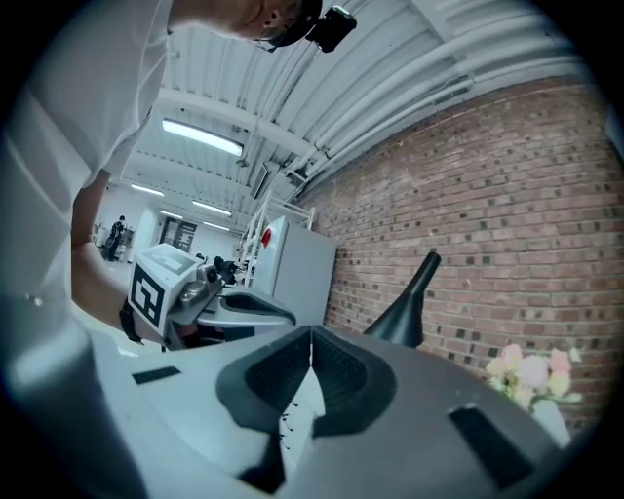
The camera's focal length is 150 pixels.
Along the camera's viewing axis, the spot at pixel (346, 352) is 71 millimeters out.
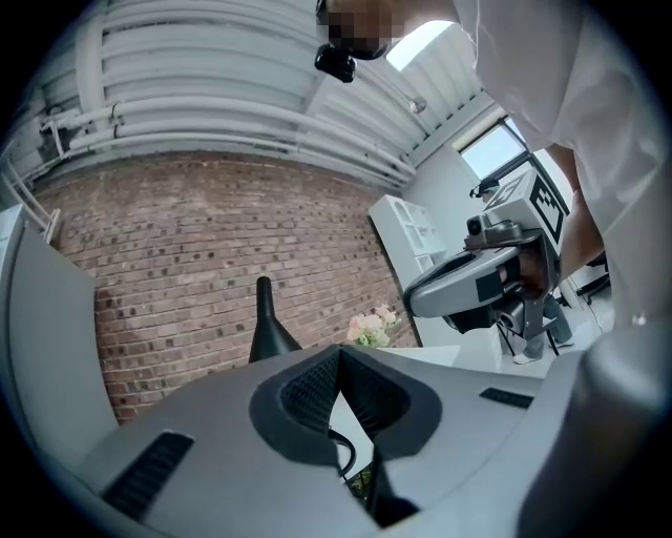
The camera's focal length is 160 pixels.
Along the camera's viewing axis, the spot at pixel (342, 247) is 1366 millimeters out.
